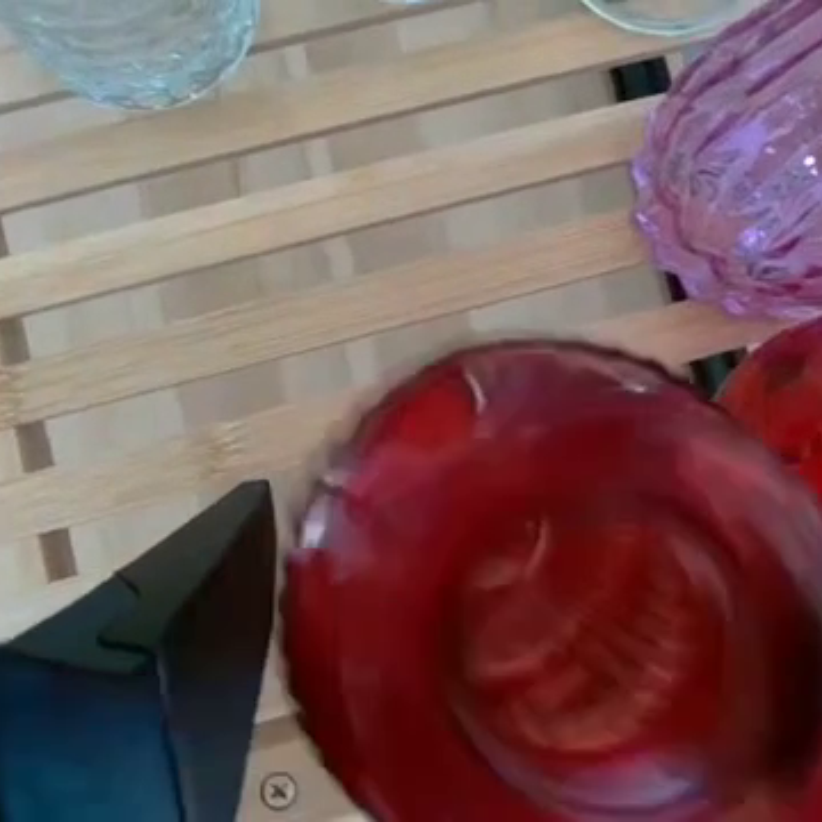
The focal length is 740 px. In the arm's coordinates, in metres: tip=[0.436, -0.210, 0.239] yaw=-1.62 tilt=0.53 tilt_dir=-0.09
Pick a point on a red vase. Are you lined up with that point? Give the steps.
Red vase: at (581, 642)
Spot straight below the gripper: (483, 531)
Gap right in the image ≈ 0.005 m
Gap up in the image ≈ -0.011 m
Image right, in the arm's axes = (cos(yaw), sin(yaw)) = (cos(-1.62), sin(-1.62)) = (-0.049, -0.999)
Image up, in the arm's axes = (-sin(yaw), cos(yaw)) = (0.999, -0.049)
Move = gap right * image right + gap up * image up = 0.005 * (-0.049, -0.999) + (-0.011) * (0.999, -0.049) = (-0.011, -0.004) m
New position = tip + move = (0.436, -0.210) + (-0.011, -0.004) = (0.425, -0.214) m
Length of the move = sqrt((-0.011)^2 + (-0.004)^2) = 0.012 m
Lined up (within 0.02 m)? 0.012 < 0.02, so yes
